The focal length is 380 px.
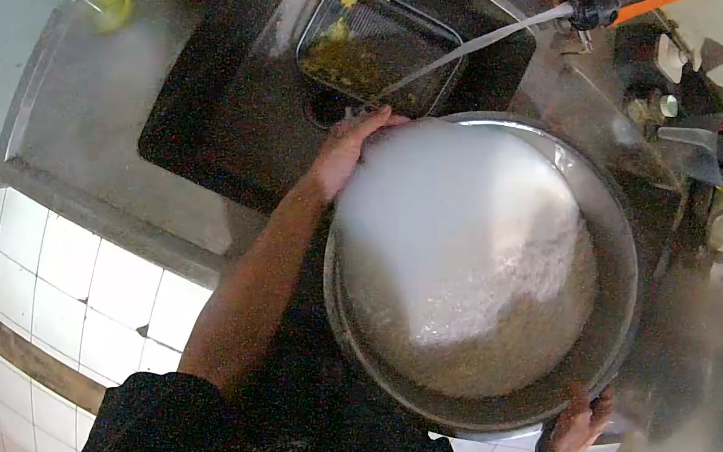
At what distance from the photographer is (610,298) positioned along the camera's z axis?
43.2 cm

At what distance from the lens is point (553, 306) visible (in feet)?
1.448

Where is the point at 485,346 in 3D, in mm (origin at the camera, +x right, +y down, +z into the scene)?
(159, 154, 448)

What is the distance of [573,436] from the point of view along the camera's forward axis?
304 millimetres

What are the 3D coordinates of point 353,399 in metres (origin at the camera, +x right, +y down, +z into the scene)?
(-0.011, 0.177, 0.355)

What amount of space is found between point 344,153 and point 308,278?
14.7cm

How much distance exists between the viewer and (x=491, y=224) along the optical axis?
448 millimetres

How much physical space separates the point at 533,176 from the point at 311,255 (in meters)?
0.294

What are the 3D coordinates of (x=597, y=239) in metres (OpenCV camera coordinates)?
(0.329, 0.012, 0.451)

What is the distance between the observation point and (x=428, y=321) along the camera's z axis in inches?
17.72

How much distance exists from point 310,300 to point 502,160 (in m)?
0.286

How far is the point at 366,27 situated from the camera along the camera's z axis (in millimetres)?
686

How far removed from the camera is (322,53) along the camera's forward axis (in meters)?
0.705

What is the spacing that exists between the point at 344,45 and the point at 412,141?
385mm

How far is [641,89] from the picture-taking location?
549 mm

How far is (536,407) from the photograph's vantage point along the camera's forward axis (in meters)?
0.436
